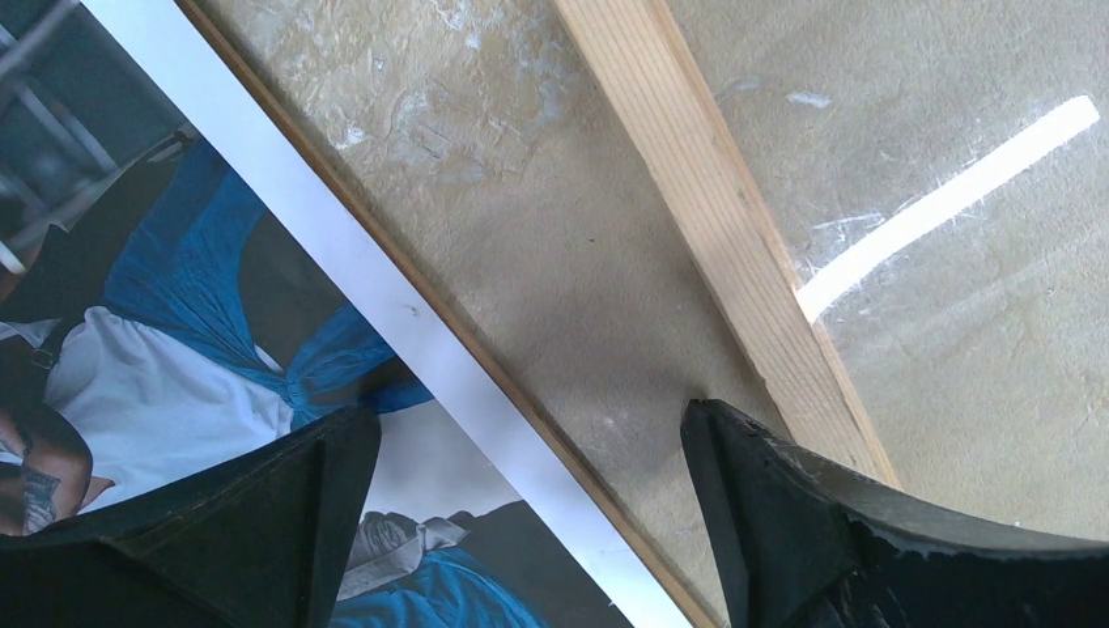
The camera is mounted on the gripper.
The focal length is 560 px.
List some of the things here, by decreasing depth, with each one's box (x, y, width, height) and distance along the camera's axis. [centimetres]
1. mounted photo print: [0, 0, 688, 628], 14.0 cm
2. white tape strip: [798, 96, 302, 226], 12.3 cm
3. wooden strip: [553, 0, 347, 487], 11.5 cm

